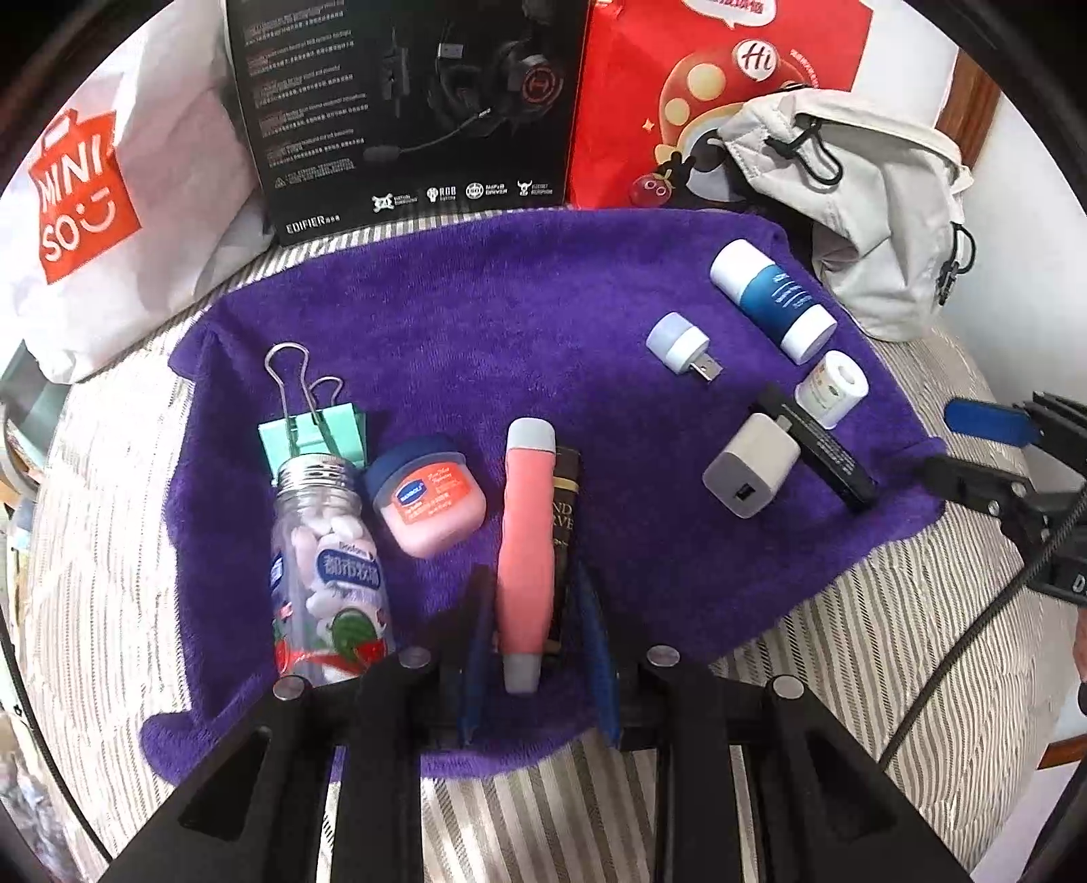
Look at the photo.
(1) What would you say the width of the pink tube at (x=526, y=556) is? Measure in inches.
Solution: Close to 0.6 in.
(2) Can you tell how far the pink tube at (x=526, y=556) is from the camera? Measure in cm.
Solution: The depth is 11.9 cm.
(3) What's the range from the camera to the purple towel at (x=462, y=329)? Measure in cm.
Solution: It's about 18.9 cm away.
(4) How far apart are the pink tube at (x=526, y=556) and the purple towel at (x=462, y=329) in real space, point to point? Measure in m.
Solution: Somewhere around 0.120 m.
